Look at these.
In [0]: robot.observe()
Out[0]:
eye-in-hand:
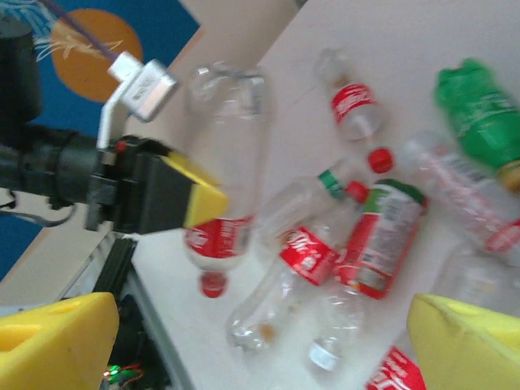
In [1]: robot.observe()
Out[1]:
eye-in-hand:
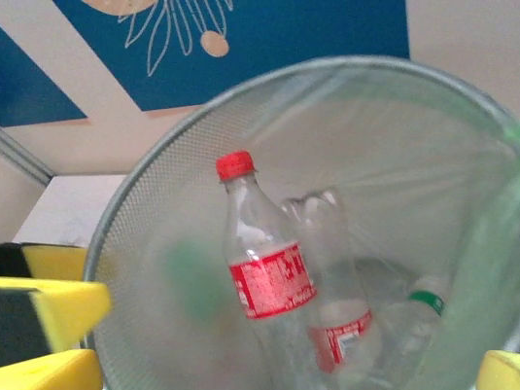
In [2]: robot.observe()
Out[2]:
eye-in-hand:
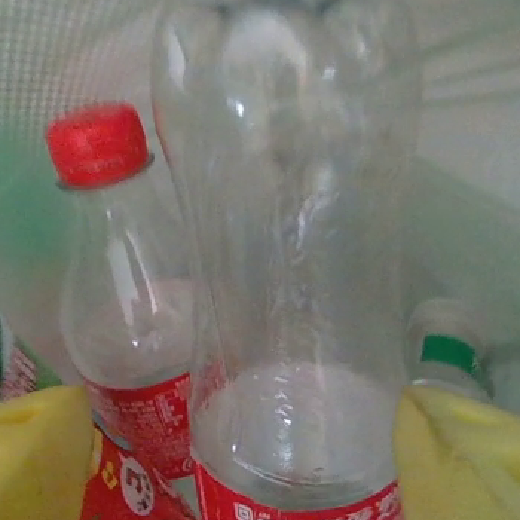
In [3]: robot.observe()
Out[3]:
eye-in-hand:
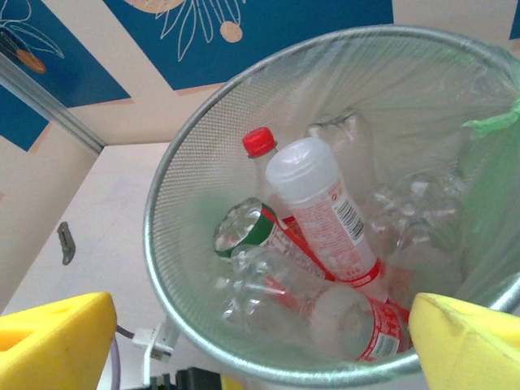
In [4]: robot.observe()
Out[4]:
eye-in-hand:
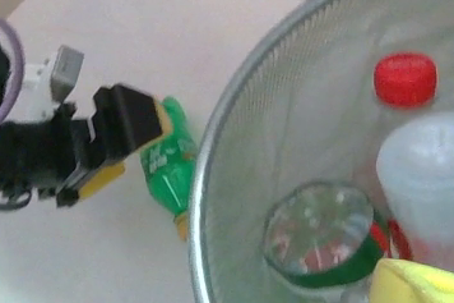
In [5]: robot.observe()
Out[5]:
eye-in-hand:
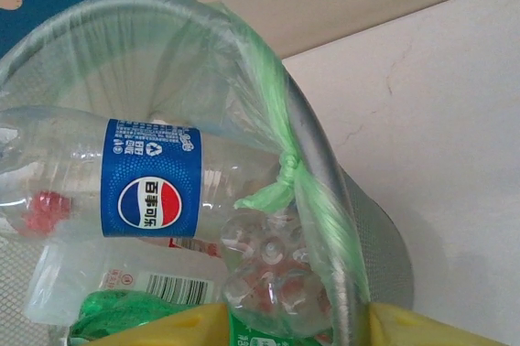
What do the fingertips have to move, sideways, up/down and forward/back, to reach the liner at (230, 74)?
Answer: 2.4cm to the left, 5.2cm up, 6.4cm forward
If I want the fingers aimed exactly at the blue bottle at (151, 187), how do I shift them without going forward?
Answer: 6.2cm to the left, 0.5cm up
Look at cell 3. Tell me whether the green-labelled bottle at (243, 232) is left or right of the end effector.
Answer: Left
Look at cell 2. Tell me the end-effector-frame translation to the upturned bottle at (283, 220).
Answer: 1.0cm to the right, 0.3cm up, 6.1cm forward
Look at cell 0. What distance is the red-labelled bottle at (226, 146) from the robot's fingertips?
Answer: About 16.5cm
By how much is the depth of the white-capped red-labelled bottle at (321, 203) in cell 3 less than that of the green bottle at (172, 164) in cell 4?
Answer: 24.0cm
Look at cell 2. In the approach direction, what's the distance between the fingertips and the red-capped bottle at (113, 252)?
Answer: About 8.9cm
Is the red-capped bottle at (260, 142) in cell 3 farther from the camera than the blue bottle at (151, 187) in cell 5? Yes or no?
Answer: Yes
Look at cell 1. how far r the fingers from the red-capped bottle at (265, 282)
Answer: About 19.4cm
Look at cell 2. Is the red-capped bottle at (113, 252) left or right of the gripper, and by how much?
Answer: 4.1cm to the left
